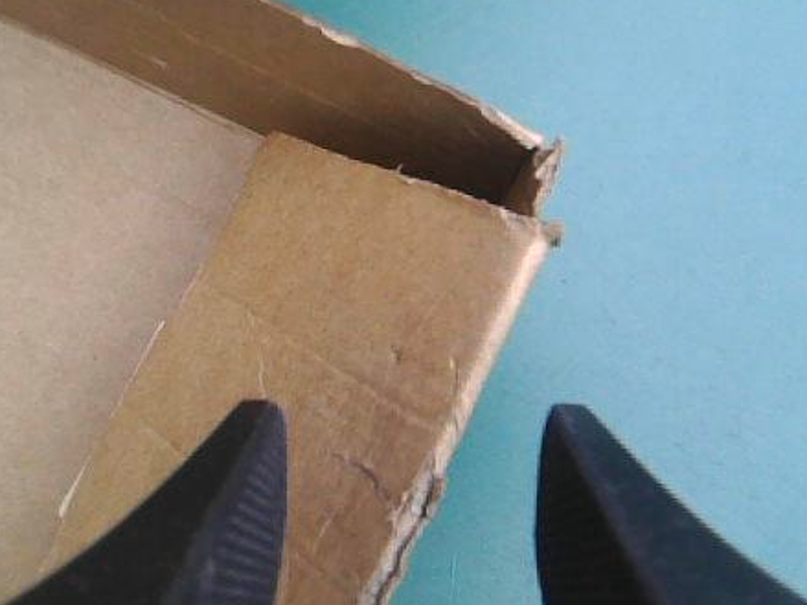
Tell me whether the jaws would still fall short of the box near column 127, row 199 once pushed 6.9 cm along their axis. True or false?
true
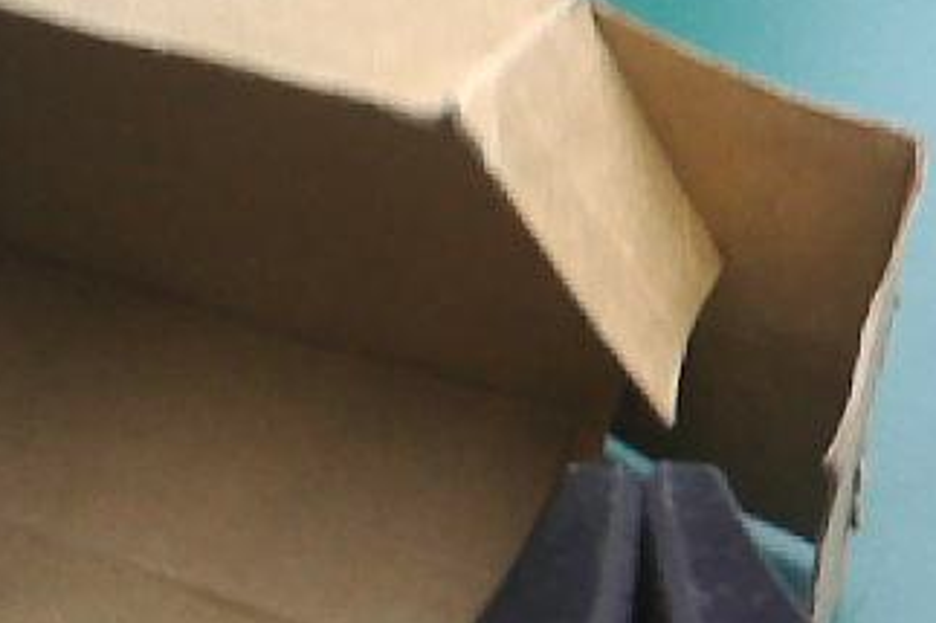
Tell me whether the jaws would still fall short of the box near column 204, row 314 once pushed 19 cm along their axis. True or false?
true
